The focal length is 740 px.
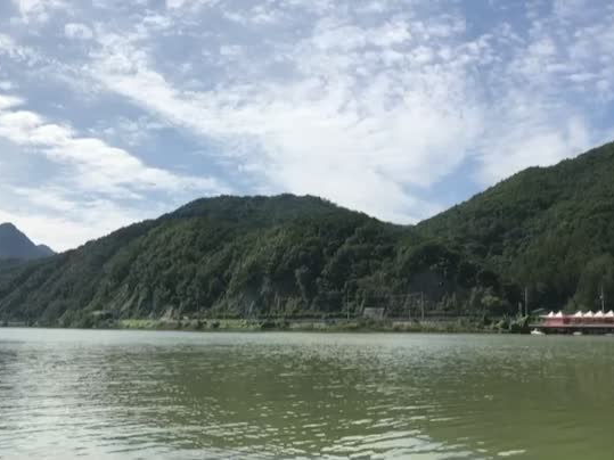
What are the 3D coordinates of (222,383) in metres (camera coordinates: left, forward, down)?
(3.72, 32.86, 6.76)

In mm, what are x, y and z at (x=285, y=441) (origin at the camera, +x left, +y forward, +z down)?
(518, 17846, 5065)

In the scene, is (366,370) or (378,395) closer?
(378,395)

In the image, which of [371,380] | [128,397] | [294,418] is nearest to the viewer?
[294,418]

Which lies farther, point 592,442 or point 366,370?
point 366,370

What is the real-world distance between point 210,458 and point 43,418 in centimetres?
860

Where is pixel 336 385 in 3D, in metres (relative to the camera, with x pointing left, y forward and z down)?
(-1.28, 32.06, 6.70)

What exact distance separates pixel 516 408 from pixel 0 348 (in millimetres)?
61113

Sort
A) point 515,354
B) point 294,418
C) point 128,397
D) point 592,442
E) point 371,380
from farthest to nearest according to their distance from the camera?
point 515,354
point 371,380
point 128,397
point 294,418
point 592,442

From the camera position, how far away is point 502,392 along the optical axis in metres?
28.9

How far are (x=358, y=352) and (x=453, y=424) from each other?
4646 cm

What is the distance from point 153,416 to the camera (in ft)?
73.9

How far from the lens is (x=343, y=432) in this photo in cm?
1931

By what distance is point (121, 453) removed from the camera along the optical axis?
660 inches

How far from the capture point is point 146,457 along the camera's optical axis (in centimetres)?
1632

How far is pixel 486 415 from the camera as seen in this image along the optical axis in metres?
22.5

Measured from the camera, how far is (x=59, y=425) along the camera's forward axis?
68.7 ft

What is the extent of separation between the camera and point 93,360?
2086 inches

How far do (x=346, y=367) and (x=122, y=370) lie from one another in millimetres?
13021

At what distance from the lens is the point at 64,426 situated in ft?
68.0

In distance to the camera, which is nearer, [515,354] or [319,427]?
[319,427]

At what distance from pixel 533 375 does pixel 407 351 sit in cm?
3099

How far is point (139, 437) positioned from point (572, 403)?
1490 centimetres
